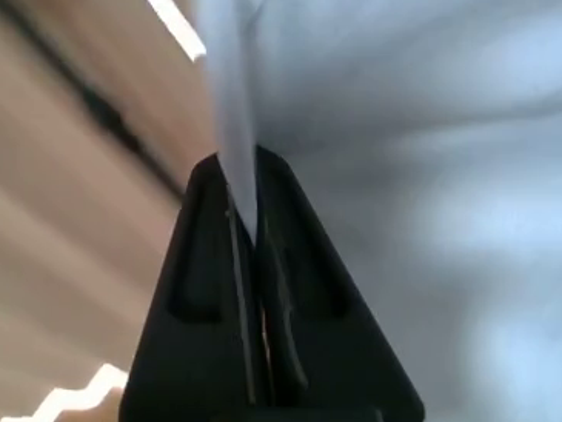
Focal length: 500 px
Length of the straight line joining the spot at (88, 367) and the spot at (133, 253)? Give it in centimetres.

Around 40.8cm, point to point.

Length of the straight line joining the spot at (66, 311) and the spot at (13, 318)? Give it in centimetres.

Around 11.5cm, point to point.

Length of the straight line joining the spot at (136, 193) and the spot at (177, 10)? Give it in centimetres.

Around 36.3cm, point to point.

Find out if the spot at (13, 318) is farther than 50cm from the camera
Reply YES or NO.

YES.

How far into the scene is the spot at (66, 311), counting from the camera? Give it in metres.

Somewhere near 1.071m.

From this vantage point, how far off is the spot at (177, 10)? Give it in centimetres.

It's about 72.2cm away.

